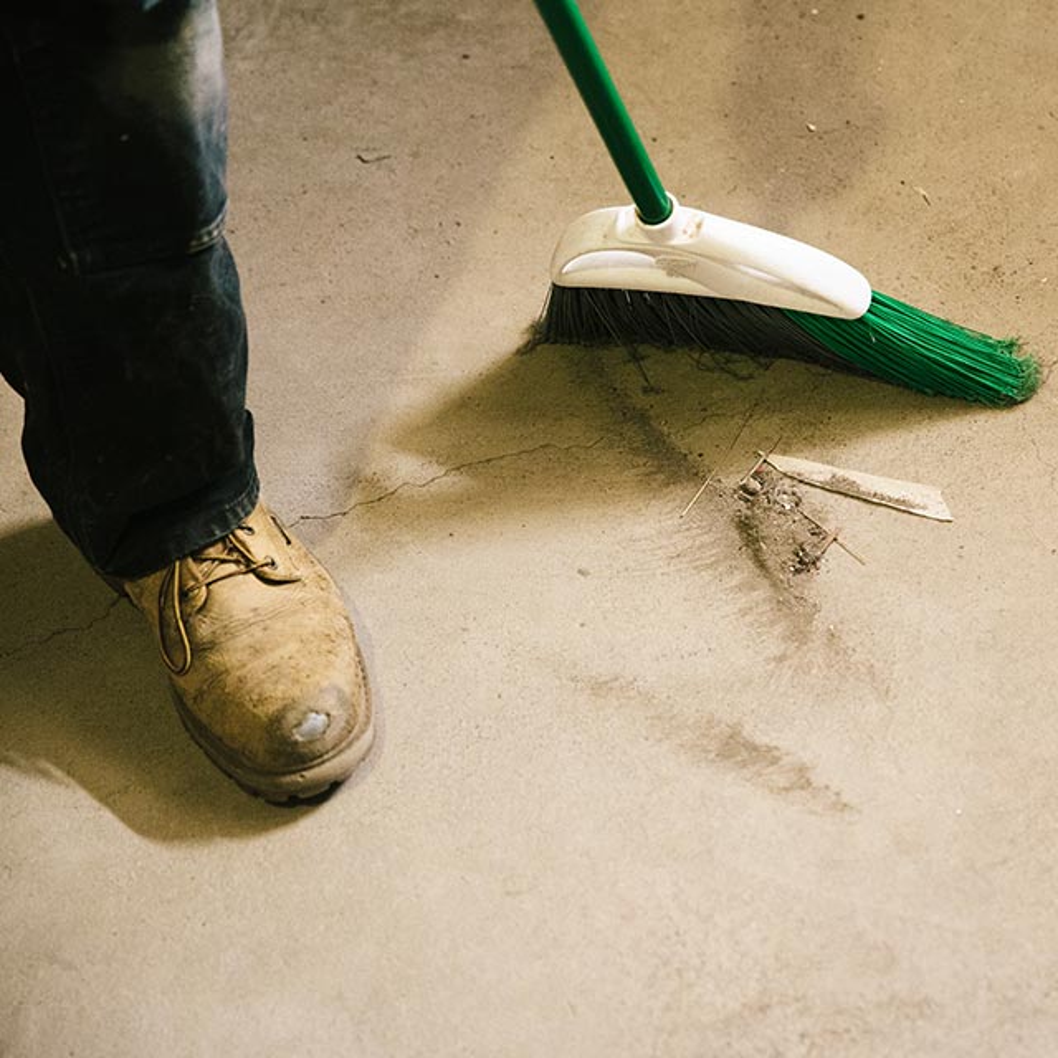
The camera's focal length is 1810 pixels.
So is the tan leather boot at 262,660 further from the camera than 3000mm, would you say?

No

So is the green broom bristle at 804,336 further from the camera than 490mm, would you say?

Yes

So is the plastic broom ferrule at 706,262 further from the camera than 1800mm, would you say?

No

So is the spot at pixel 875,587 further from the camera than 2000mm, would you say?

No

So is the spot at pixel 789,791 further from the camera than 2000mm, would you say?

No

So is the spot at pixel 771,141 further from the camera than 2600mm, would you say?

No

